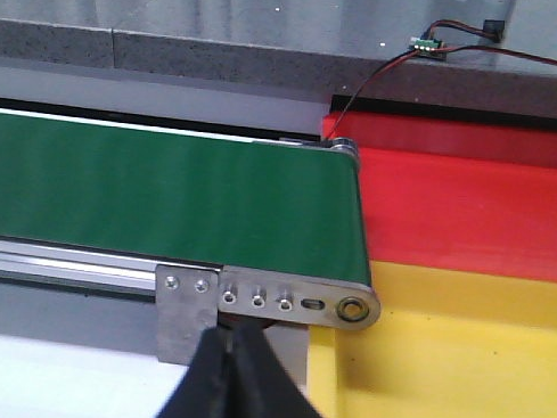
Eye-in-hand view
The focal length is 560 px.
Please estimate how far the yellow tray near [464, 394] lies ahead of the gripper tips along its pointing axis. A rough figure will do.
0.16 m

Should the arm shift up or down, in the image from its camera, to be aimed at the yellow tray?
Down

What's the lateral misalignment of the yellow tray relative to the jaws? A rough figure will do.
Right: 0.13 m

